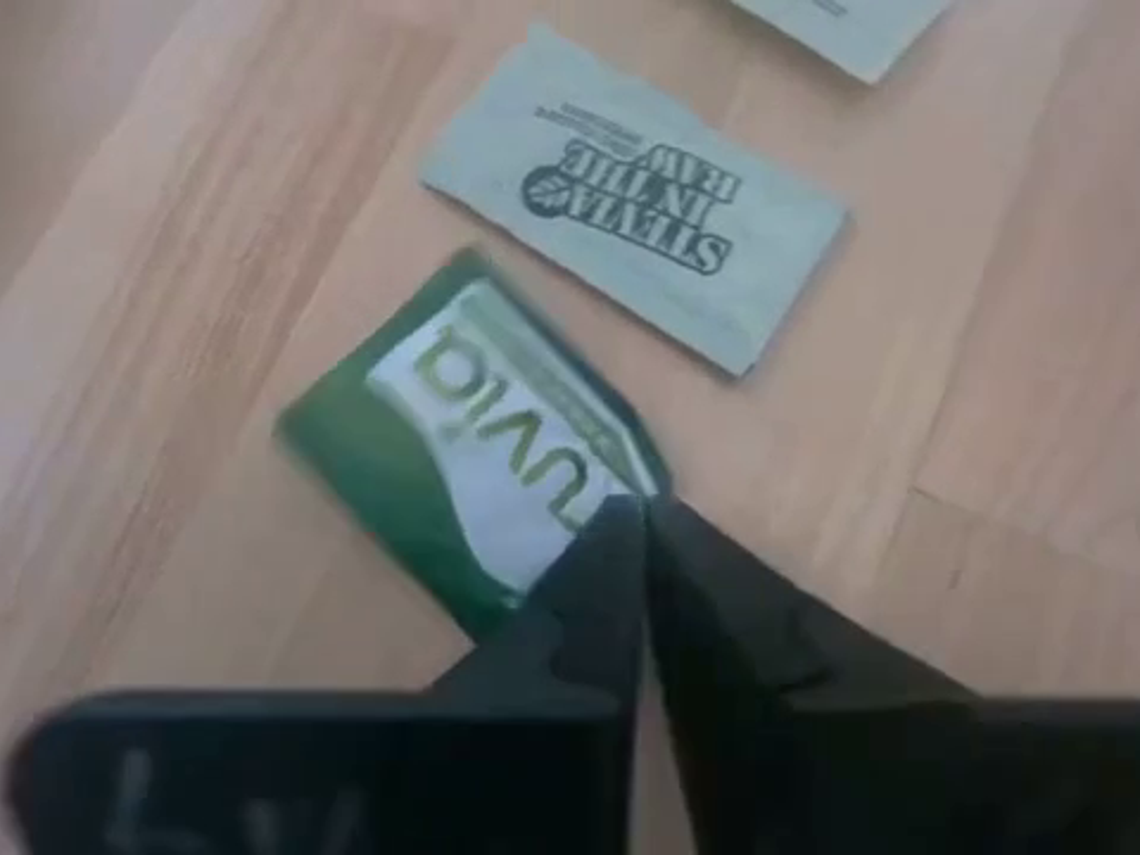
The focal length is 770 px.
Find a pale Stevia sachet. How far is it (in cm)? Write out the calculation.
Position in the image: (635, 195)
Edges: (475, 96), (796, 295)
Apparent span = sqrt((796 - 475)^2 + (295 - 96)^2) = 378 px
Real span ≈ 5.9 cm
Distance from the camera = focal length * real span / apparent span = 770 * 5.9 / 378 = 12.0 cm
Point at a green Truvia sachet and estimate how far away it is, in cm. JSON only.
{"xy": [471, 452], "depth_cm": 10.2}
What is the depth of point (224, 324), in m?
0.11
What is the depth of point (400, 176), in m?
0.12
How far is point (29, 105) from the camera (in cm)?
12.3
